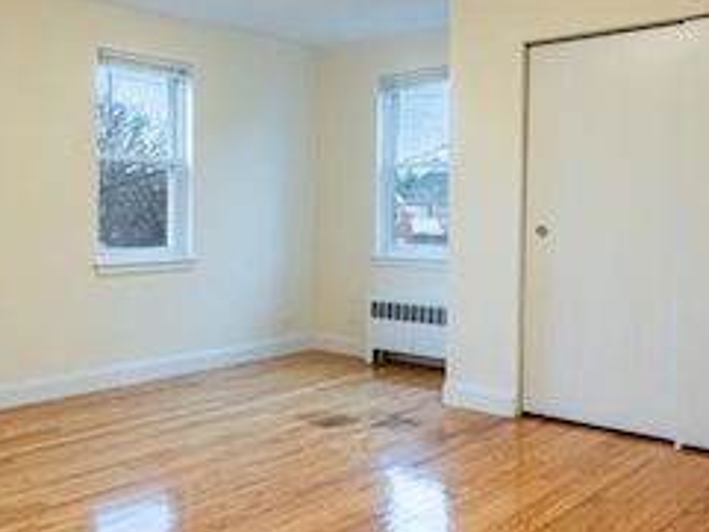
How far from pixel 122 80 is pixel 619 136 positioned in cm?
293

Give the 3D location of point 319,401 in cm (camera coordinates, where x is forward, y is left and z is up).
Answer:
(510, 26, -80)

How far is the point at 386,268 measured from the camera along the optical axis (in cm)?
643

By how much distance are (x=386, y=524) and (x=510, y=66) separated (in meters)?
2.75

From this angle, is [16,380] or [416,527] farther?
[16,380]

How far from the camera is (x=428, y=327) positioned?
6099mm

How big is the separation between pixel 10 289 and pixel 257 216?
87.6 inches

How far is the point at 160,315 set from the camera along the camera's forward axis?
5.49 meters

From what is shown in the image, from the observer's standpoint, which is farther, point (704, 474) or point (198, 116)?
point (198, 116)

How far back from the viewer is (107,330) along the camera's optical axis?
5.12m

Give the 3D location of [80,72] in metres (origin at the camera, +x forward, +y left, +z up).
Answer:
(4.81, 1.68, 1.20)

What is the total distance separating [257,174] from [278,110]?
0.55m

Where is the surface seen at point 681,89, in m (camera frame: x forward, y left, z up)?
(4.46, -1.51, 0.87)

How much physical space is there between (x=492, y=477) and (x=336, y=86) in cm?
365

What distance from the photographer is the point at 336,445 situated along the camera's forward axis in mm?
4206

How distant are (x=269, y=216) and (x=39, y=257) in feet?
6.98

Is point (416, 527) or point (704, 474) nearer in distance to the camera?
point (416, 527)

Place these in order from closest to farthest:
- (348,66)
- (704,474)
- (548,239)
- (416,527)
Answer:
(416,527)
(704,474)
(548,239)
(348,66)

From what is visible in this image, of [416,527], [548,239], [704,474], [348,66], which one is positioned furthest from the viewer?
[348,66]

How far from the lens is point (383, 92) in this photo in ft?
21.0

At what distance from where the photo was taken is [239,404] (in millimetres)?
4918

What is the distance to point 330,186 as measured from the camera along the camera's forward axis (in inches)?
264

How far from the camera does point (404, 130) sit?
6402mm
